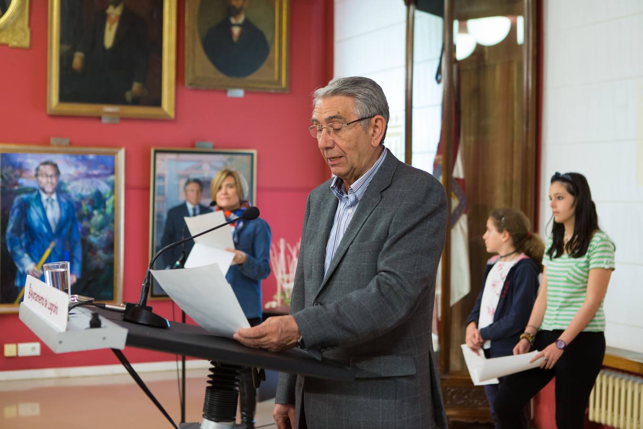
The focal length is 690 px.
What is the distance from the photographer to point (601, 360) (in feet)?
11.0

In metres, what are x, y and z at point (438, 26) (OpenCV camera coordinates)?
(0.85, -1.36, 4.98)

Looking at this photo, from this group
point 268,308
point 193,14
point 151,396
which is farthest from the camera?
point 193,14

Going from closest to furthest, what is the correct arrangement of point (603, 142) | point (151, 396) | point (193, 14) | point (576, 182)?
point (151, 396), point (576, 182), point (603, 142), point (193, 14)

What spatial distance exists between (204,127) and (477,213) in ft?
10.1

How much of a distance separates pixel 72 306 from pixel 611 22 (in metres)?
3.83

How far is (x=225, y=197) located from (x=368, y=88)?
2755 mm

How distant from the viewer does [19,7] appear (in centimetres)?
621

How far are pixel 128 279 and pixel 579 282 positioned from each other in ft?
14.7

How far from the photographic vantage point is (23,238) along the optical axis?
6.19m

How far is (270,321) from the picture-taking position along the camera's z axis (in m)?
1.58

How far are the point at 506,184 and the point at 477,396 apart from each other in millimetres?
1533

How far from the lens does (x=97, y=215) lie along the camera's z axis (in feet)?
21.2

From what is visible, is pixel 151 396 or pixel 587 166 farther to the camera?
pixel 587 166

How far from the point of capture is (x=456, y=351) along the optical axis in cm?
498

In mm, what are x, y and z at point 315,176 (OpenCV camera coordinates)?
(-68, -400, 7246)

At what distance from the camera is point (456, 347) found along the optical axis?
4973 millimetres

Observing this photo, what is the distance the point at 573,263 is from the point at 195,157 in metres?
4.21

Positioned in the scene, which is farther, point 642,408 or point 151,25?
point 151,25

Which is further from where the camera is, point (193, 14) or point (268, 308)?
point (193, 14)

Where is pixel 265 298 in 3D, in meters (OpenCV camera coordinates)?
(-0.57, 0.85, 6.99)

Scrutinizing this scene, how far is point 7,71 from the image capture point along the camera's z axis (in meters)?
6.22

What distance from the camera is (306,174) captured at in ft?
23.6
